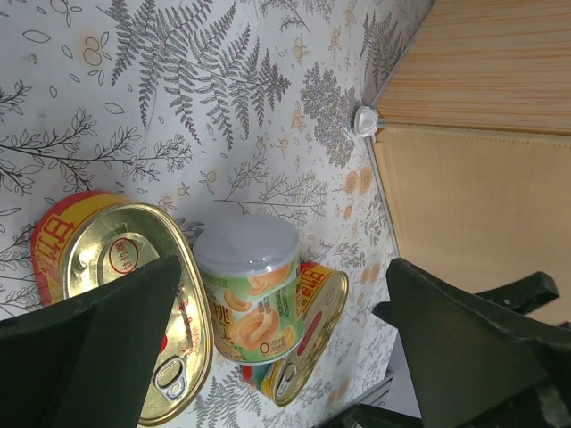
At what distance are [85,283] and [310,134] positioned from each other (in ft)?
0.81

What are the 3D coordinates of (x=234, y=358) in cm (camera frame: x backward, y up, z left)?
(-25.1, -10.2, 3.9)

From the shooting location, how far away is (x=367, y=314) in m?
0.59

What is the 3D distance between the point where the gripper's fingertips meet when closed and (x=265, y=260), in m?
0.07

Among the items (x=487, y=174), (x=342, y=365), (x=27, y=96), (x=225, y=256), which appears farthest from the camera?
(x=342, y=365)

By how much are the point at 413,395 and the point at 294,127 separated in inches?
29.26

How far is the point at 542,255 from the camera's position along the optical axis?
0.43 meters

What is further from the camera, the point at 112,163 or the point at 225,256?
the point at 225,256

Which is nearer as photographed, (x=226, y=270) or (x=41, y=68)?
(x=41, y=68)

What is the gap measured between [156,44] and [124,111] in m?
0.04

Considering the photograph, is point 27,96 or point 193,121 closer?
point 27,96

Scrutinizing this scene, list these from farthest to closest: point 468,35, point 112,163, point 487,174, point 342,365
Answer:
1. point 342,365
2. point 468,35
3. point 487,174
4. point 112,163

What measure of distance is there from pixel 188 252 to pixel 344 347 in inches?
16.29

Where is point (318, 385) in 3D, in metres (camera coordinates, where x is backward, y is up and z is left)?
(-0.496, -0.241, -0.045)

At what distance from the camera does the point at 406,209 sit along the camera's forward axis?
0.51 meters

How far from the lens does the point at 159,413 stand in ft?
0.69

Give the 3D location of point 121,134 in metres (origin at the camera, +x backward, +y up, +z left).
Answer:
(-0.198, 0.048, 0.095)

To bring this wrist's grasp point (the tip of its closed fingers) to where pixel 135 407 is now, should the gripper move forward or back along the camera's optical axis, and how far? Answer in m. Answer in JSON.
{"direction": "back", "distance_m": 0.040}

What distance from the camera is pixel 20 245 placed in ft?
0.56

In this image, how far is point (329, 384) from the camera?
1.738 feet

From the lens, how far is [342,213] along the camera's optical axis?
43.4 cm

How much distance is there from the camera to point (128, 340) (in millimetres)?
105

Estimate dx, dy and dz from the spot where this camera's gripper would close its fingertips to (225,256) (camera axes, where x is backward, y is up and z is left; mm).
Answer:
(-71, -5, 36)

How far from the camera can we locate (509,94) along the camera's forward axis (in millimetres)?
347

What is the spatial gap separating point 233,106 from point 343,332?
39.1 cm

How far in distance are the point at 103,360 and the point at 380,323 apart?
635 millimetres

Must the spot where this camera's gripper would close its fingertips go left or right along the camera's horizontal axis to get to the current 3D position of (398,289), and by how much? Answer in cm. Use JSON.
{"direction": "right", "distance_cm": 4.6}
